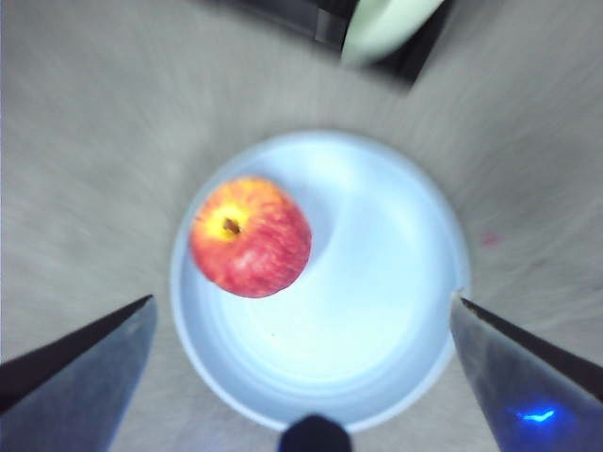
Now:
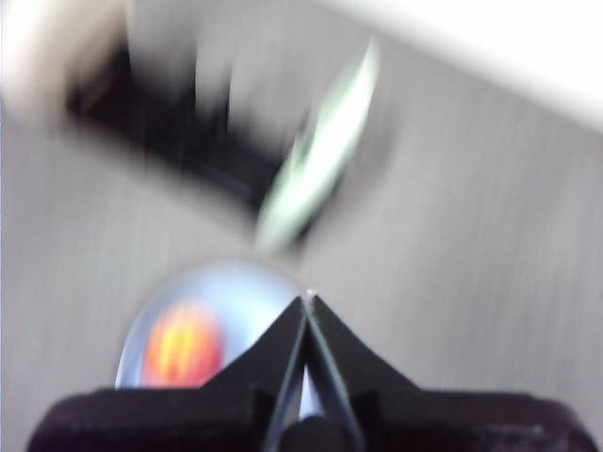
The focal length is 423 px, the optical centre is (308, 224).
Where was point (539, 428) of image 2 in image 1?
on the gripper
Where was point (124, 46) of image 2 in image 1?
out of view
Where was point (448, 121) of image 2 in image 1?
out of view
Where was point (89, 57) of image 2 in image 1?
out of view
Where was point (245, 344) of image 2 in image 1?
[340, 226]
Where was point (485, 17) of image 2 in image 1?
out of view
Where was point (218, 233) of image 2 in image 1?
[280, 66]
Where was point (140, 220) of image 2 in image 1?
[165, 57]
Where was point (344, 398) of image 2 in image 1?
on the gripper
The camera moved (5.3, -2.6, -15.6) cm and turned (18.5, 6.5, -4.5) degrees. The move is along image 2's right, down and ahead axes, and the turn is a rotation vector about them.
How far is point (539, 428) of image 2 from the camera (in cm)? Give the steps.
Match in image 1: it moves with the camera, so can't triangulate
Depth by eye ~ 5.2 cm
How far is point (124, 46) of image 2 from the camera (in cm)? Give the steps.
Match in image 1: out of view, so can't triangulate
Depth by eye ~ 54.6 cm
